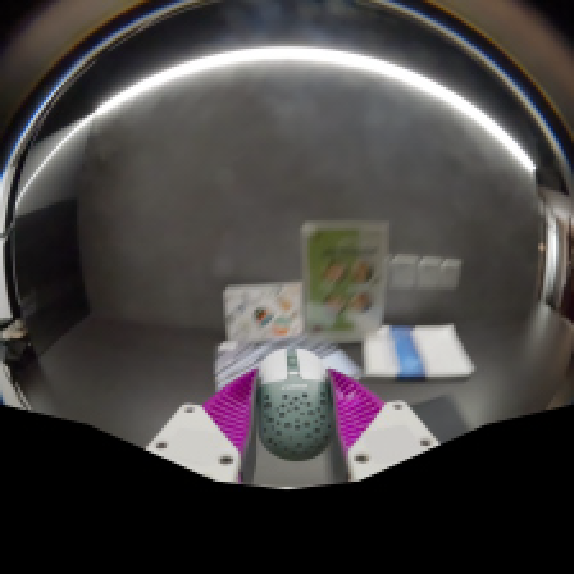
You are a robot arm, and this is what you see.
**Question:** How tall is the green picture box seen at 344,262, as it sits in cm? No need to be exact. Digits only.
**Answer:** 32

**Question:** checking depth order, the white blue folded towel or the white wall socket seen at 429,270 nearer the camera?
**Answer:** white blue folded towel

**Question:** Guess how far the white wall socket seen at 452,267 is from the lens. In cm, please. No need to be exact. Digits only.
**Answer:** 61

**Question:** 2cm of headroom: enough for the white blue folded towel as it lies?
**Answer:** no

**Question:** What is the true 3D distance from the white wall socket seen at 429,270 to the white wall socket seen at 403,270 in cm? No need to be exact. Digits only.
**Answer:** 10

